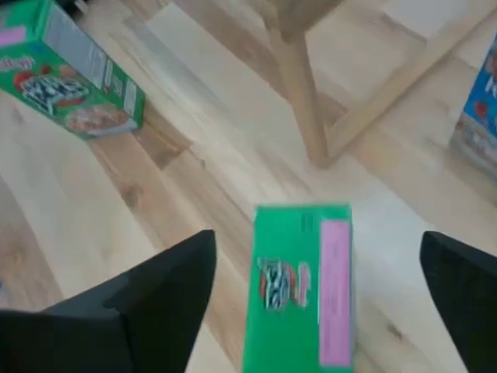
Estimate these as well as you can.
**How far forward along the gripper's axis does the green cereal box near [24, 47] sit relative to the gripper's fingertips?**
0.160 metres

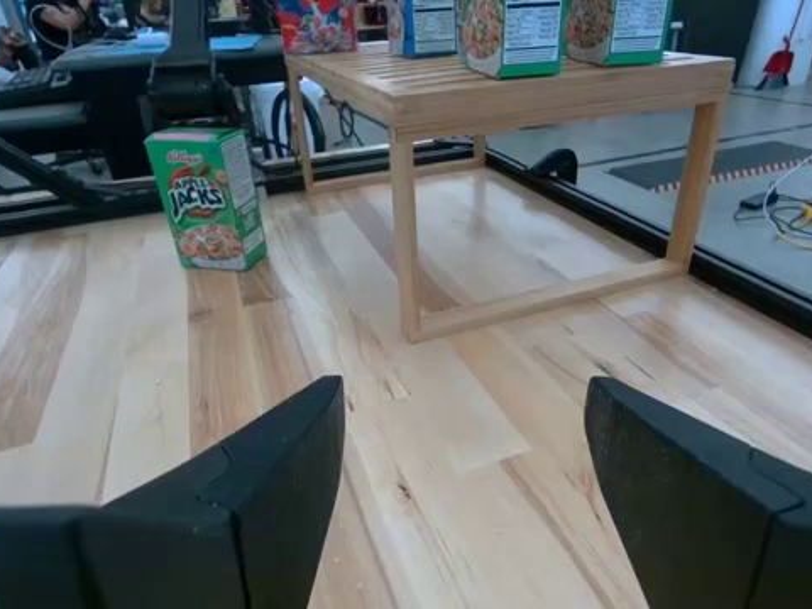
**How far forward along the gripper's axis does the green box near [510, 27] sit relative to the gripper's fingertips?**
0.266 metres

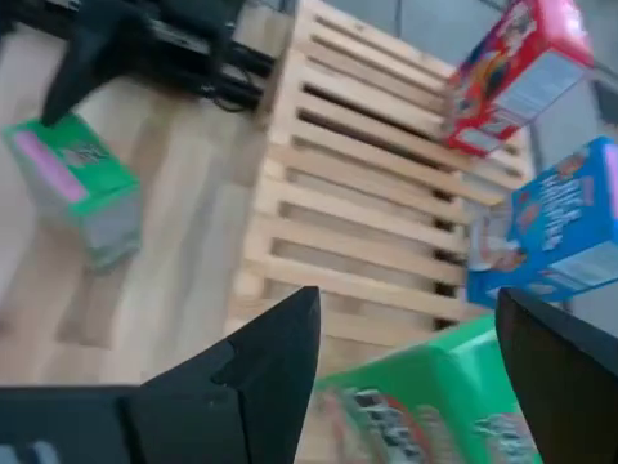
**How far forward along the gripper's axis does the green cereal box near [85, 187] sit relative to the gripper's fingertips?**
0.159 metres

